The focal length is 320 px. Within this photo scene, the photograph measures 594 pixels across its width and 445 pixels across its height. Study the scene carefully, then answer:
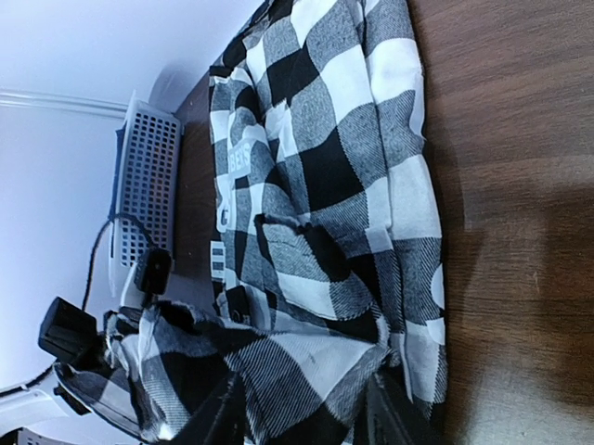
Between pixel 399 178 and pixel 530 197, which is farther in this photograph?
pixel 399 178

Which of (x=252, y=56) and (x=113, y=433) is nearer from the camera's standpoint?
(x=252, y=56)

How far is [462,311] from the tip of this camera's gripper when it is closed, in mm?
74

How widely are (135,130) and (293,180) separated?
375 mm

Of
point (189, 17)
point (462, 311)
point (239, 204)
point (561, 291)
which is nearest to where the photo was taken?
point (561, 291)

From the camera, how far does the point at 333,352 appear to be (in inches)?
4.44

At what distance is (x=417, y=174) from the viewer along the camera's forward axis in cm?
12.8

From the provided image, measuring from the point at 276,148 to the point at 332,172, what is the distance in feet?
0.21

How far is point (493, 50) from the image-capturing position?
0.357 feet

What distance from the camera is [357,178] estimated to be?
162 millimetres

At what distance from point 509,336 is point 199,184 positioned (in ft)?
1.30

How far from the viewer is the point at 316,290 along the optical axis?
0.15m

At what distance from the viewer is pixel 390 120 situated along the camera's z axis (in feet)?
0.46

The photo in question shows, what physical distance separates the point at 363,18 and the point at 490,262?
14.7 cm

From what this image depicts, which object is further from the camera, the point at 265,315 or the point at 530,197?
the point at 265,315

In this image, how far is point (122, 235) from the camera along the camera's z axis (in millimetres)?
422

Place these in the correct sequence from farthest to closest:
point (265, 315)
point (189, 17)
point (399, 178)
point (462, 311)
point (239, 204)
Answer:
point (189, 17), point (239, 204), point (265, 315), point (399, 178), point (462, 311)

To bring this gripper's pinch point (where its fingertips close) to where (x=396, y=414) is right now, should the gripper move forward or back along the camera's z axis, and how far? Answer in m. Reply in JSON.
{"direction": "back", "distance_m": 0.027}

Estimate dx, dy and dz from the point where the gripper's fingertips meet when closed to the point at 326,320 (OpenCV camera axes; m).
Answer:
(0.010, -0.006, 0.054)

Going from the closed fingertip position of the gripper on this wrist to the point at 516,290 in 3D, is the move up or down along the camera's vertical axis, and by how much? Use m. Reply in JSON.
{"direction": "up", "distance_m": 0.027}

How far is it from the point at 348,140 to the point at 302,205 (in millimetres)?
53

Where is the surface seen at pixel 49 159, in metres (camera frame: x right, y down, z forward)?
(-0.581, -0.140, 0.556)

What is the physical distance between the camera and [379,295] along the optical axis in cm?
14.7

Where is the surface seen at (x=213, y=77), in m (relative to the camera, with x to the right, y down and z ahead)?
(-0.097, -0.157, 0.313)

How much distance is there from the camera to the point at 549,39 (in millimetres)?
86

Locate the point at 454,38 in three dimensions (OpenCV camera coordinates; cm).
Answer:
(7.5, -9.0, 12.5)

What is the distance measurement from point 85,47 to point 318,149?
1.633ft
